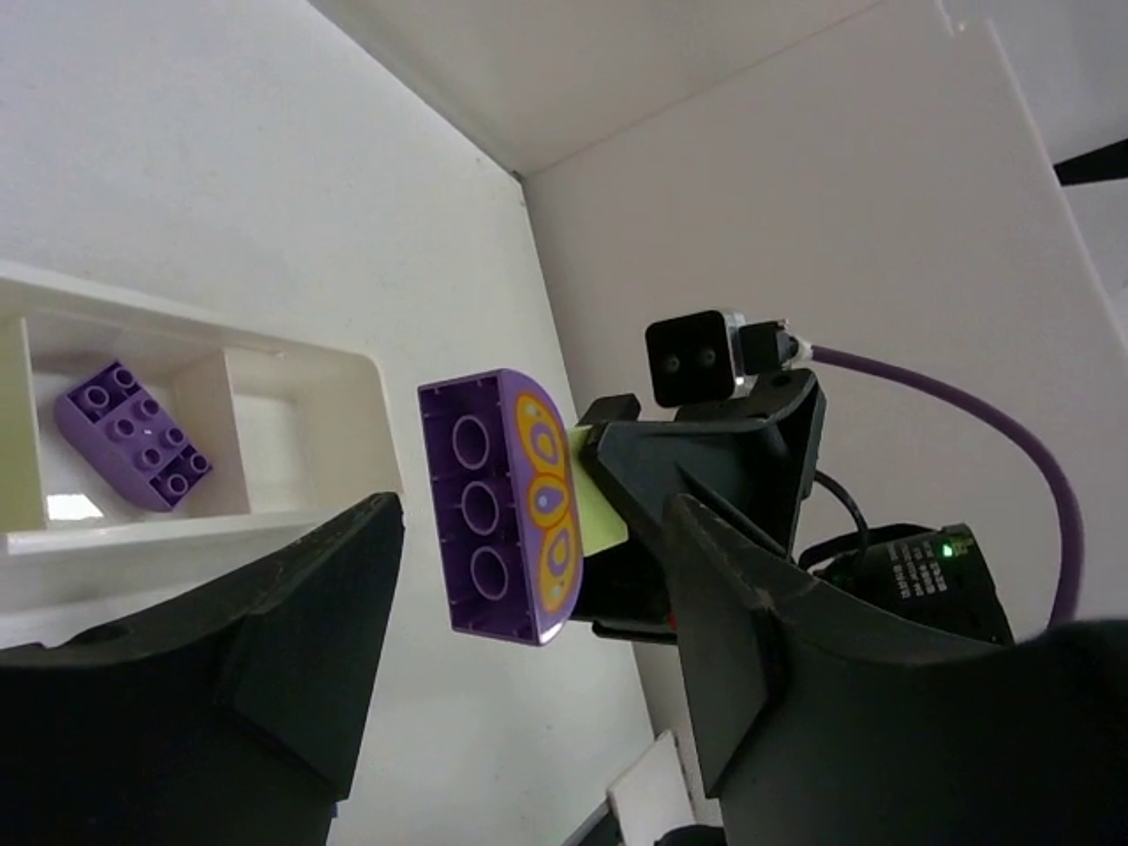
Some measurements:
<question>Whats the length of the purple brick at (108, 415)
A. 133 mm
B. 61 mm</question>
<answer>B. 61 mm</answer>
